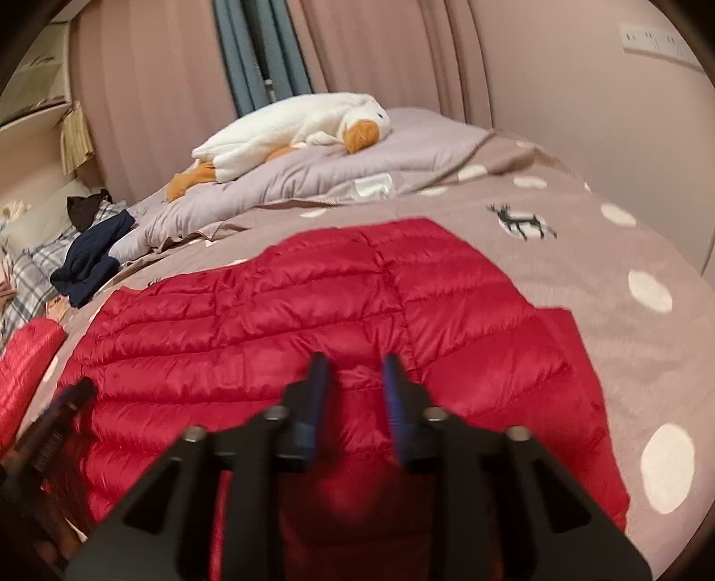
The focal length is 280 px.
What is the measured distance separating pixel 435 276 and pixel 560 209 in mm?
322

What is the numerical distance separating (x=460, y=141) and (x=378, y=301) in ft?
1.783

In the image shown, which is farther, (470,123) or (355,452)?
(470,123)

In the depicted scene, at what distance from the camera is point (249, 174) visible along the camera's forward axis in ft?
1.656

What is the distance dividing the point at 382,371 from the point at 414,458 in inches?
1.99

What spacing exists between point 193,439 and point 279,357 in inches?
2.58

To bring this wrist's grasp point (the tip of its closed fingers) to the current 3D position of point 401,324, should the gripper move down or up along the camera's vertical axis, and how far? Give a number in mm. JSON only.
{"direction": "up", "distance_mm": 21}

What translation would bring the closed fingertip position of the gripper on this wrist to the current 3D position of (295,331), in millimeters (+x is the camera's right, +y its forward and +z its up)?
(-33, 7, 16)

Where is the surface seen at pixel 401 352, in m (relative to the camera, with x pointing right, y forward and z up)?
(0.020, 0.122, -0.028)

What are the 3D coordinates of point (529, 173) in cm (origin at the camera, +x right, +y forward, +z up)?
(34.7, 44.0, 24.1)

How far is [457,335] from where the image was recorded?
0.124 meters

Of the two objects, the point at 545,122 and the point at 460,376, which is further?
the point at 545,122

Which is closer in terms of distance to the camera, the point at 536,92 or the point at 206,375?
the point at 206,375

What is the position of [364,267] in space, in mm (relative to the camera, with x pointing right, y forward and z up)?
(4, 159, 15)

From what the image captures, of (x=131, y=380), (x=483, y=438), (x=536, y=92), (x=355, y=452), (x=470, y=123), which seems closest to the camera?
(x=483, y=438)

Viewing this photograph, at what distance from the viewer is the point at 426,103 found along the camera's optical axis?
1.092 m

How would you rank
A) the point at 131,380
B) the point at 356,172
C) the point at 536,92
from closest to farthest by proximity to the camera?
the point at 131,380 → the point at 356,172 → the point at 536,92

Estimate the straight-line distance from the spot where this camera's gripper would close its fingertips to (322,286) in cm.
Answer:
4.9

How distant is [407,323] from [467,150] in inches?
19.60

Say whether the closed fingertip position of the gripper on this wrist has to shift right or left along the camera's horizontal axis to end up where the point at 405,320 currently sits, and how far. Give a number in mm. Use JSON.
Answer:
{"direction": "right", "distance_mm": 22}

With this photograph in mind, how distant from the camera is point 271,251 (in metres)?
0.186

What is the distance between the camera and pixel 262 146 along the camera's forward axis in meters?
0.622

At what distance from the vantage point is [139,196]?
1193 mm

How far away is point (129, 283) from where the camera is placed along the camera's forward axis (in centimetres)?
45.5

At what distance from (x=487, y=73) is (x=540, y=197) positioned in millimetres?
1228

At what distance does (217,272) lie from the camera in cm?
18.8

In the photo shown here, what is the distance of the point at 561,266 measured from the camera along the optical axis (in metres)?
0.228
